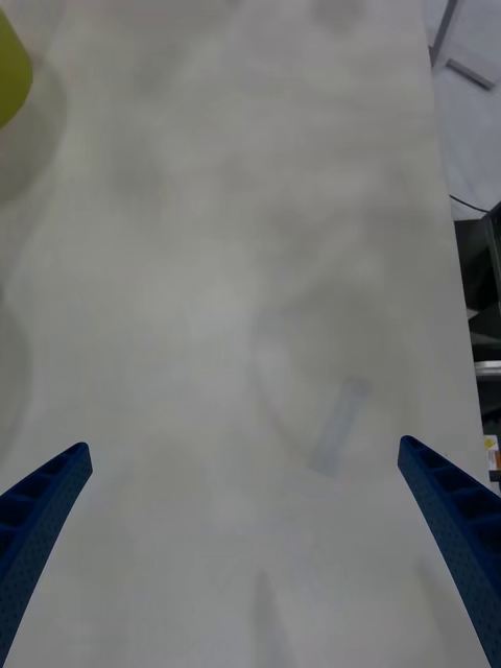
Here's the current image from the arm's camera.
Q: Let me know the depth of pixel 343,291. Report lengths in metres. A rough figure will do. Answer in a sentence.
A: Pixel 343,291 sits 0.35 meters from the camera.
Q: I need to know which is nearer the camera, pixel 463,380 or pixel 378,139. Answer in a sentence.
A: Of pixel 463,380 and pixel 378,139, the lower depth value goes to pixel 463,380.
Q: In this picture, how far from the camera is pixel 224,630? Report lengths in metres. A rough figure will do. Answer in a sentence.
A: From where the picture was taken, pixel 224,630 is about 0.30 meters away.
